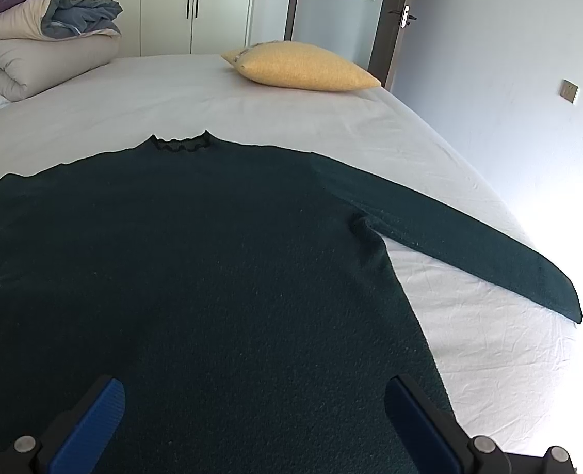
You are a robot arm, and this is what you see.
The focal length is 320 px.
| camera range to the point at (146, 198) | 14.1 inches |
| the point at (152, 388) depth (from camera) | 7.2 inches |
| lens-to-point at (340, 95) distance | 39.3 inches |
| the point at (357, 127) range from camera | 30.5 inches |
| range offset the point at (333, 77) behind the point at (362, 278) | 25.1 inches |
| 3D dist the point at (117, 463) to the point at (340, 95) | 43.3 inches |
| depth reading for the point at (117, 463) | 5.3 inches |
